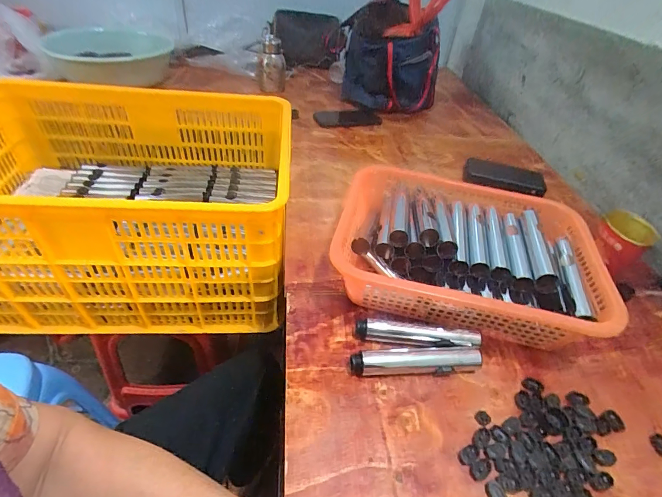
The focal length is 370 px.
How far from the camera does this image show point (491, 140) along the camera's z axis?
0.853 meters

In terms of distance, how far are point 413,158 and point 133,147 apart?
64.1 cm

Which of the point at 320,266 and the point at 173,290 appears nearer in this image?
the point at 320,266

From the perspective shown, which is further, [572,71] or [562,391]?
[572,71]

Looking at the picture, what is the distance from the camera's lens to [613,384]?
0.434m

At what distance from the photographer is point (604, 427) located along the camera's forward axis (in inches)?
15.46

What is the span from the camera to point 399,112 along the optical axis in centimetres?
89.4

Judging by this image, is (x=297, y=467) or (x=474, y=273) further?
(x=474, y=273)

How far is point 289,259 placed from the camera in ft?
1.805

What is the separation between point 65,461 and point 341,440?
0.232 m

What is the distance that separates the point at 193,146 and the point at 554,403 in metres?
0.843

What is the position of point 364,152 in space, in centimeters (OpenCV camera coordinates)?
(7.1, -20.4, 78.2)

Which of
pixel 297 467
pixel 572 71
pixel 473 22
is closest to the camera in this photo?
pixel 297 467

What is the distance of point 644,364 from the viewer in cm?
46.0

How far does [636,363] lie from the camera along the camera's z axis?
1.509 feet

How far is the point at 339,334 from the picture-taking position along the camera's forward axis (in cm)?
45.9

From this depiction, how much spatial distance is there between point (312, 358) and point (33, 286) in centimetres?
50.3

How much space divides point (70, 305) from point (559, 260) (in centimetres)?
77.8

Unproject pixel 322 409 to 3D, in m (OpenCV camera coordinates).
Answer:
(-0.009, 0.168, 0.383)

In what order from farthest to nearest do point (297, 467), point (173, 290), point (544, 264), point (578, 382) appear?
point (173, 290) → point (544, 264) → point (578, 382) → point (297, 467)

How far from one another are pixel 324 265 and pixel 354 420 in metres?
0.222

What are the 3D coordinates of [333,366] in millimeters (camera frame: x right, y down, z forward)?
(2, 137, 425)

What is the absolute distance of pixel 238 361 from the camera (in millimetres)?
678
